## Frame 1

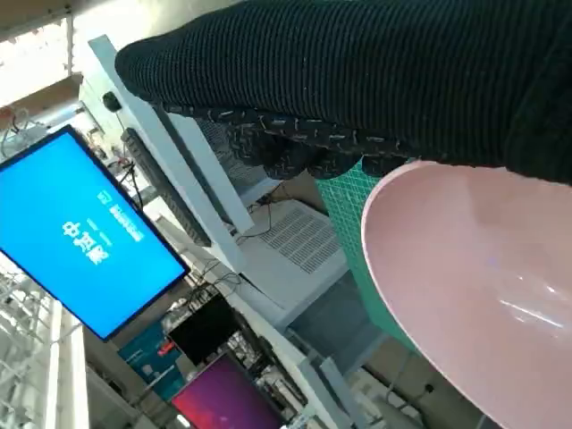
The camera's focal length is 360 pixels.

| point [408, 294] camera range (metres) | 0.209 |
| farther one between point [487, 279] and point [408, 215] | point [487, 279] |
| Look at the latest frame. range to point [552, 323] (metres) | 0.193 |
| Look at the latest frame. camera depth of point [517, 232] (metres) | 0.180 |
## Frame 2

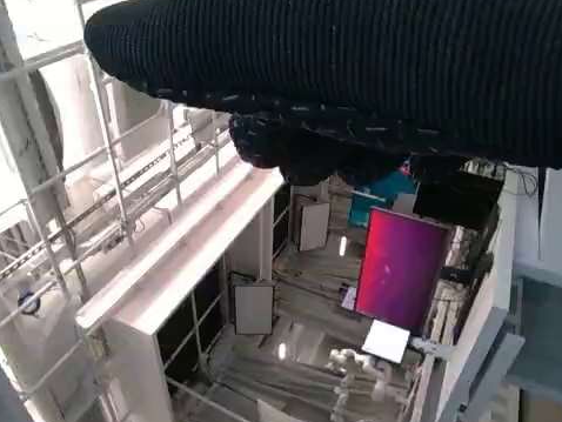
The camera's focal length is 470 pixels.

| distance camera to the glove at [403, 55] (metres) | 0.064 |
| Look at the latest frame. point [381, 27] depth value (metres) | 0.065 |
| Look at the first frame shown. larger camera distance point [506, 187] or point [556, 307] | point [556, 307] |
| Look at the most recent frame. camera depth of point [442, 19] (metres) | 0.062 |
